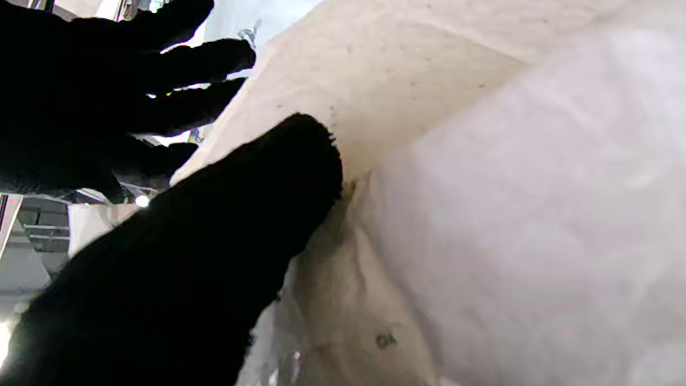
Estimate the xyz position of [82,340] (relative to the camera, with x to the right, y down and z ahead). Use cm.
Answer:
(-3.2, 1.9, 6.3)

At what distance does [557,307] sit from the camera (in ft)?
0.257

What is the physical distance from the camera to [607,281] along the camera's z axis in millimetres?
76

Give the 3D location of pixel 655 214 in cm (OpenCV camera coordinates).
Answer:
(5.4, 0.4, 7.6)

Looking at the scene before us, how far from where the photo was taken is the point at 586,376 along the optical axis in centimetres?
7.4

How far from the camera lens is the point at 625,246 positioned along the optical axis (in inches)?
3.03

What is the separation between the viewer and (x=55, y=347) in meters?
0.062

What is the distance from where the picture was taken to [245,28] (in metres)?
0.901

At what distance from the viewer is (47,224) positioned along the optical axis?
4221 millimetres

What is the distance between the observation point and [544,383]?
76mm

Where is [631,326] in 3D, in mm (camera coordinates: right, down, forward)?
(48, 22, 73)

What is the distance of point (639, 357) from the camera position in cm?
7.1
